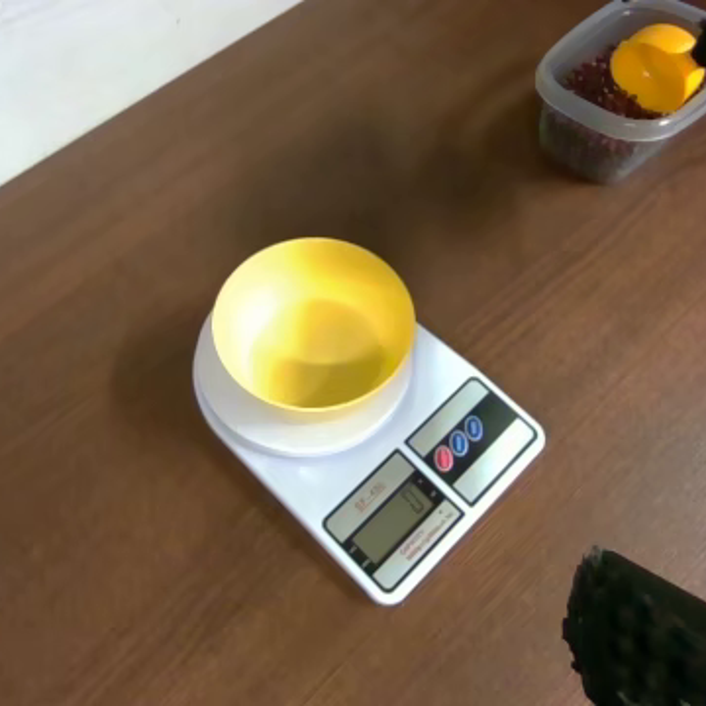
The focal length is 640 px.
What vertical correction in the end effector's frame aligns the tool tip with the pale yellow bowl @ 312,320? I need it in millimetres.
Down: 95 millimetres.
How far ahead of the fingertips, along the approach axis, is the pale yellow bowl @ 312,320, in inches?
12.6 inches.
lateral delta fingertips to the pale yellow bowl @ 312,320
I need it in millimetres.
Right: 18 millimetres.
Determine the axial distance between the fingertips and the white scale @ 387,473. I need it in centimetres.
24.8 centimetres.
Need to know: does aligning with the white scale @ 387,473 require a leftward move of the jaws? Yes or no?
No.
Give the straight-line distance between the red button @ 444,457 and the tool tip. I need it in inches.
12.5 inches.
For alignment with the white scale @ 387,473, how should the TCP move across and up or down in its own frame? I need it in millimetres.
Right: 62 millimetres, down: 165 millimetres.
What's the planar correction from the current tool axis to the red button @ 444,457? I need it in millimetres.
Right: 98 millimetres, down: 159 millimetres.
